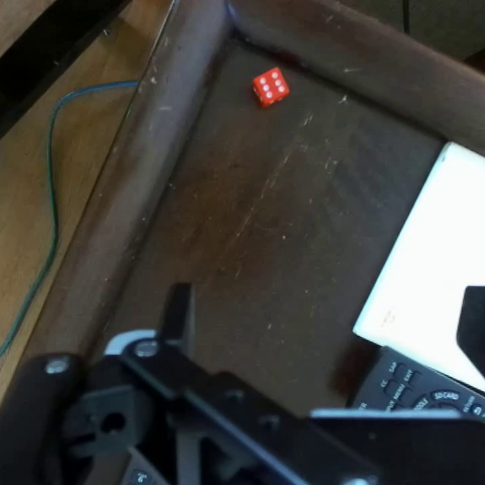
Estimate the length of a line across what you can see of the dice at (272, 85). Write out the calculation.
Actual size ≈ 1.8 cm
Opposite edges: (255, 94), (285, 80)
Apparent size = √((285 - 255)² + (94 - 80)²) = 33 px
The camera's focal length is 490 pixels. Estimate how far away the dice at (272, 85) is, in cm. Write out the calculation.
Distance from the camera = focal length · actual size / apparent size = 490 · 1.8 / 33 = 26.7 cm
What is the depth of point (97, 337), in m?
0.288
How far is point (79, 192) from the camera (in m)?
0.934
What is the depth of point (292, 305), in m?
0.297
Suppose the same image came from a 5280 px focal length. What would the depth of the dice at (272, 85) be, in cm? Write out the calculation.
Distance from the camera = focal length · actual size / apparent size = 5280 · 1.8 / 33 = 288.0 cm
